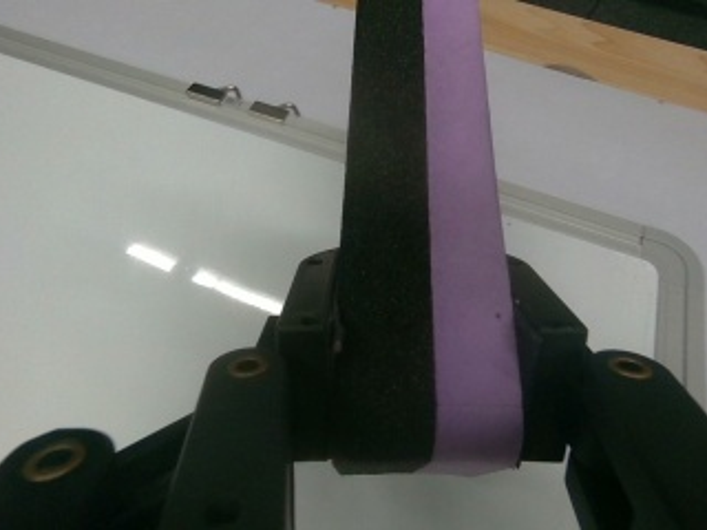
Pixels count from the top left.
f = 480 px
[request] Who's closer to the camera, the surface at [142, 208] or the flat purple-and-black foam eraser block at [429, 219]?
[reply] flat purple-and-black foam eraser block at [429, 219]
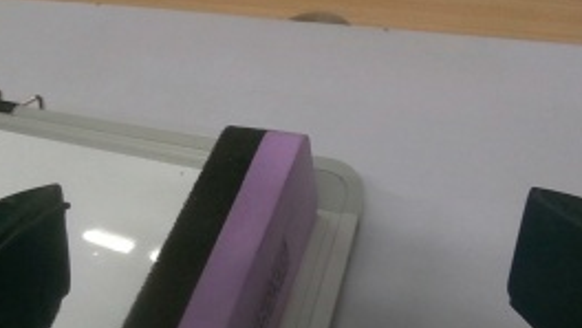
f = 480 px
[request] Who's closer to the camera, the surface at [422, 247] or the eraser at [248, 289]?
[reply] eraser at [248, 289]
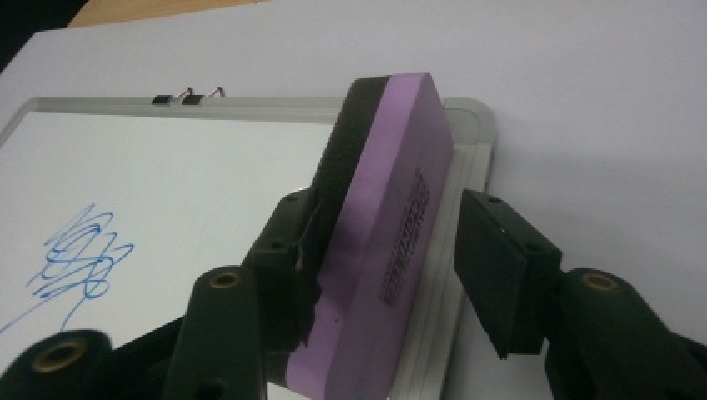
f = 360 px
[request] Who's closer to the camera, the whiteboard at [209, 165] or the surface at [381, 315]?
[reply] surface at [381, 315]
